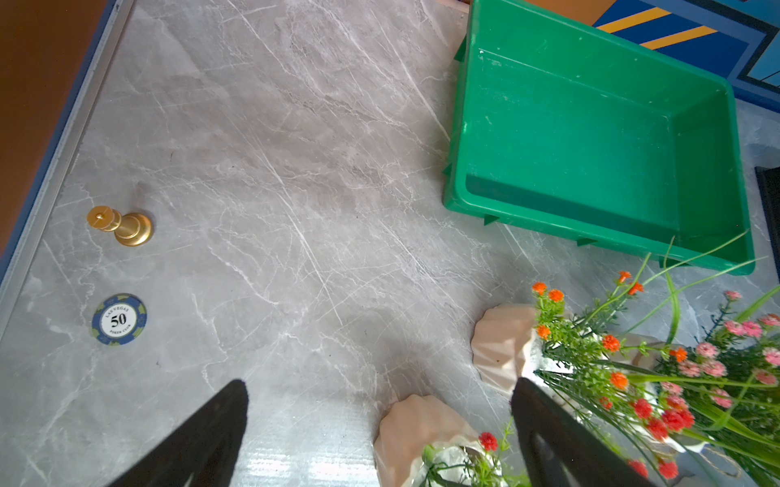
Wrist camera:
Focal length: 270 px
> How big is the gap between the gripper tips and the blue poker chip seen at (120, 319)? No need to be exact. Tell me briefly.
Something like 270 mm.
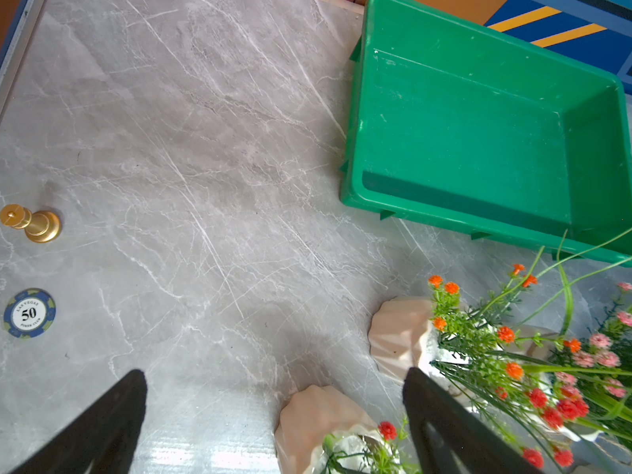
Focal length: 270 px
> How big is the gap between the gripper tips and the storage box seen at (480, 135)? No need to be exact. Tell me briefly.
Something like 438 mm.
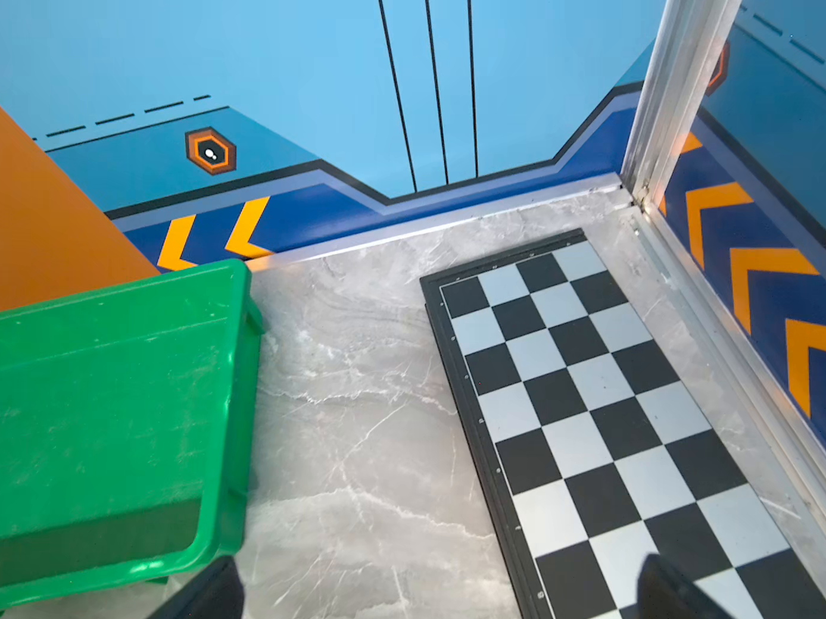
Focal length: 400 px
> How big is the gap between the gripper tips and the black-and-white chequered board seen at (591, 401)? No need to be exact. Tell me briefly.
Something like 223 mm.
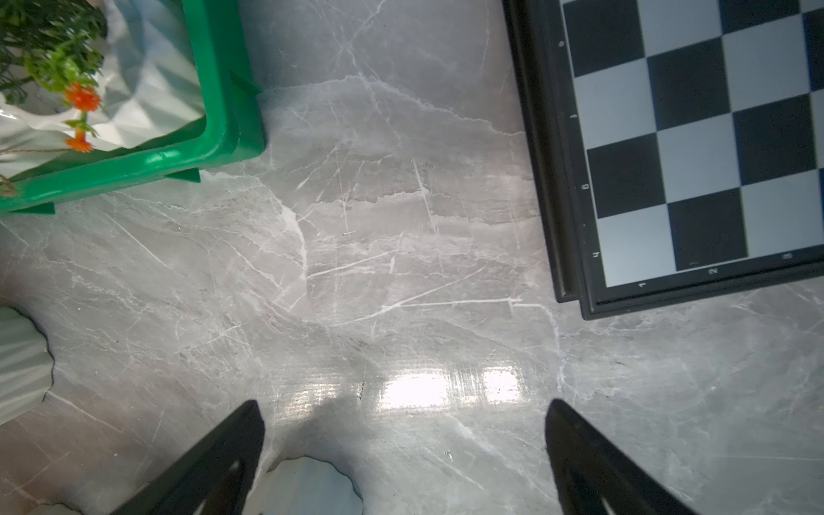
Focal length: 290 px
> How big is the gap between the gripper tips and the black-and-white chequered board seen at (695, 134)? No need to be exact. Tell me briefly.
Something like 194 mm.
